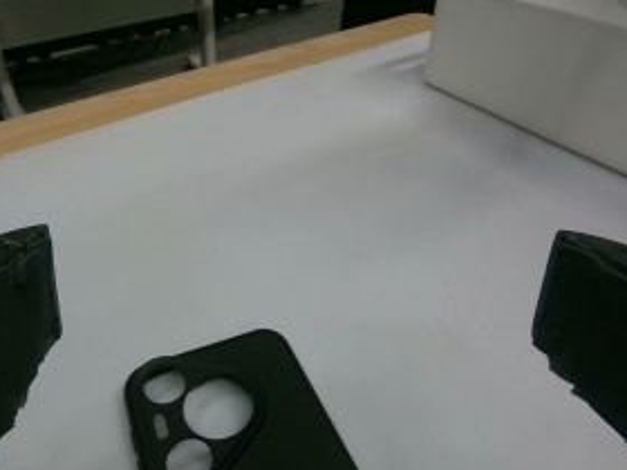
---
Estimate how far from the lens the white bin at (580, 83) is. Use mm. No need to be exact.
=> 368 mm from the camera.
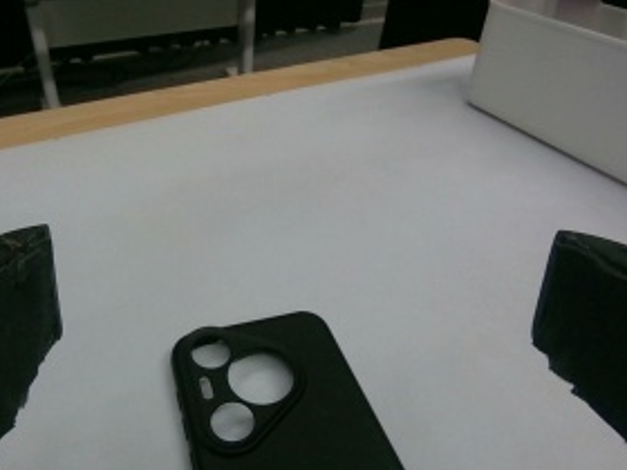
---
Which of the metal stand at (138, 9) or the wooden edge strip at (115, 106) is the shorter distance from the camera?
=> The wooden edge strip is closest.
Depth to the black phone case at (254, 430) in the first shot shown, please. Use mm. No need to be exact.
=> I'd say 188 mm.
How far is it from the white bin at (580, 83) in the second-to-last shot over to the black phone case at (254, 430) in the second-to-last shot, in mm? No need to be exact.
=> Close to 333 mm.
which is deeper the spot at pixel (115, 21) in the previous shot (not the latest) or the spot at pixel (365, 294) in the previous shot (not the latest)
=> The spot at pixel (115, 21) in the previous shot (not the latest) is deeper.
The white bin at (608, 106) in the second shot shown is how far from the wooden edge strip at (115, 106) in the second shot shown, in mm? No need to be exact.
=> I get 412 mm.
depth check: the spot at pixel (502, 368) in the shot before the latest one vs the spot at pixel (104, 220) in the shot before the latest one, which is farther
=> The spot at pixel (104, 220) in the shot before the latest one, by depth.
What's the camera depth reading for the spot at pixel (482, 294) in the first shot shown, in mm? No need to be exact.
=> That's 275 mm.
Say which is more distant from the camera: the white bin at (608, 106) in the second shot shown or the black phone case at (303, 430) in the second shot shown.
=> The white bin is more distant.
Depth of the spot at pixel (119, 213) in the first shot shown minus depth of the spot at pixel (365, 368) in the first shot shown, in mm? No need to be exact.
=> My estimate is 63 mm.
